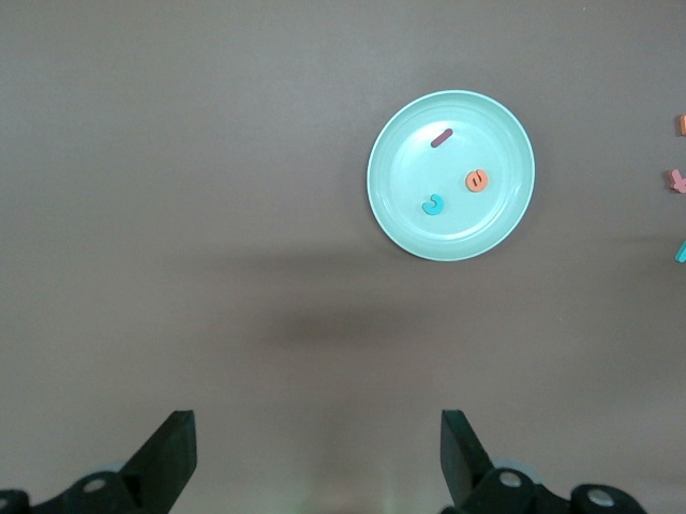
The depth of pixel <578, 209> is 52.0 centimeters.
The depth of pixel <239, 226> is 52.0 centimeters.
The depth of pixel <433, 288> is 54.1 centimeters.
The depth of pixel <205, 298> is 54.2 centimeters.
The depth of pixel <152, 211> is 51.5 centimeters.
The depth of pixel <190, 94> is 48.3 centimeters.
